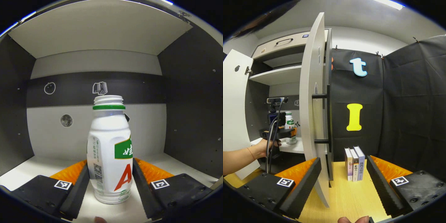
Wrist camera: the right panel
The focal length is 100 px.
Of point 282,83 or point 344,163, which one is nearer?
point 282,83

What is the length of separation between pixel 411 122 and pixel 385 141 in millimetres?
443

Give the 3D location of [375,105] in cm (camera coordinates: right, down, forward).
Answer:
(45.8, -8.3, 103.8)

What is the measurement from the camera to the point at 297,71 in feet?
1.53

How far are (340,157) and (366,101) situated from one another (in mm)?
773

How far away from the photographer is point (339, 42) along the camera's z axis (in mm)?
1020

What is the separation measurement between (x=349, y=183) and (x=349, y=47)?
63.43 inches

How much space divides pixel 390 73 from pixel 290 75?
1.01 meters

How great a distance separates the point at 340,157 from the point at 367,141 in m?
0.38

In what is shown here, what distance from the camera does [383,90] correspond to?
3.400 ft

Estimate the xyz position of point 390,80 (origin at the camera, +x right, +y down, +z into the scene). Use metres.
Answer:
(0.614, -0.396, 0.926)

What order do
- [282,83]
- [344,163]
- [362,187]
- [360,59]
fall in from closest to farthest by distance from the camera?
[362,187]
[282,83]
[344,163]
[360,59]

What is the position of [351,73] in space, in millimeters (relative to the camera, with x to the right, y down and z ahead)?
(182, -472, 999)

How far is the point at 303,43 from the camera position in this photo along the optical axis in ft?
1.28

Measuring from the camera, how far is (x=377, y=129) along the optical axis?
1055 mm

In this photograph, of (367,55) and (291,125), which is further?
(367,55)

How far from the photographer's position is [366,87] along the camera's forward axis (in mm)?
1020

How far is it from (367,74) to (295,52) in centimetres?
82.9

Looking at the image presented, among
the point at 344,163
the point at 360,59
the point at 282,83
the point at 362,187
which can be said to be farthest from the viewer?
the point at 360,59

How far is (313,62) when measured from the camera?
0.592ft

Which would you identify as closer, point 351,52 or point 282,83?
point 282,83

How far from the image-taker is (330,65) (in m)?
0.42

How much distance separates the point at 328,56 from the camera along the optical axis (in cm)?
37.9
